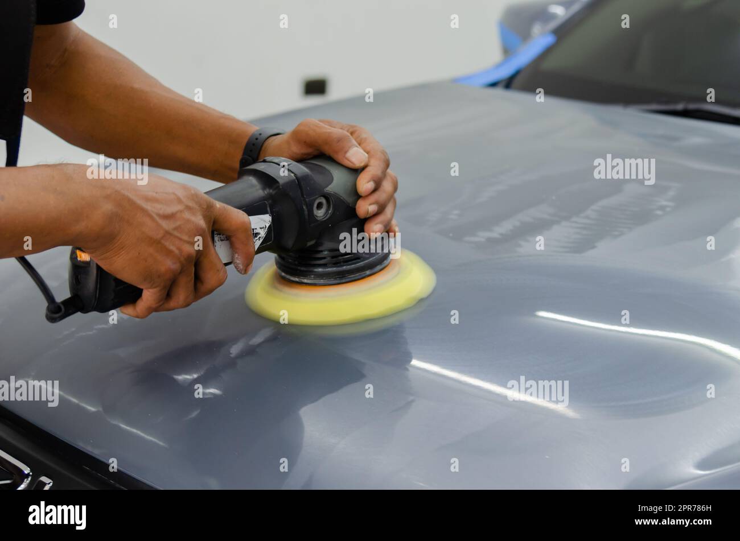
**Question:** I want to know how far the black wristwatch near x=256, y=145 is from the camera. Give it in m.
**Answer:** 1.270

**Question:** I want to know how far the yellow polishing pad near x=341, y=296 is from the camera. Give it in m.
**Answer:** 1.131

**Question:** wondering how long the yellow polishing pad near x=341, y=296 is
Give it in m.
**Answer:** 0.173

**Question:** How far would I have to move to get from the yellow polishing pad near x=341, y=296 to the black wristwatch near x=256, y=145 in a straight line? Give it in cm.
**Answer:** 22.5

